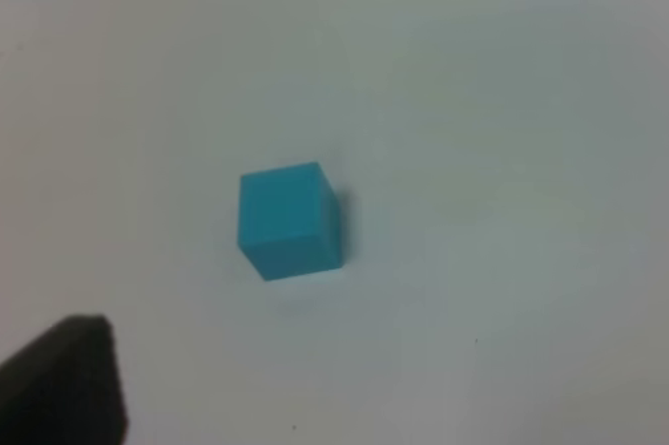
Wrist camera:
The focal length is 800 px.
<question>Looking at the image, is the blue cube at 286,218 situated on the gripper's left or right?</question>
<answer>left</answer>
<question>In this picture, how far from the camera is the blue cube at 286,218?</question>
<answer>39 cm</answer>
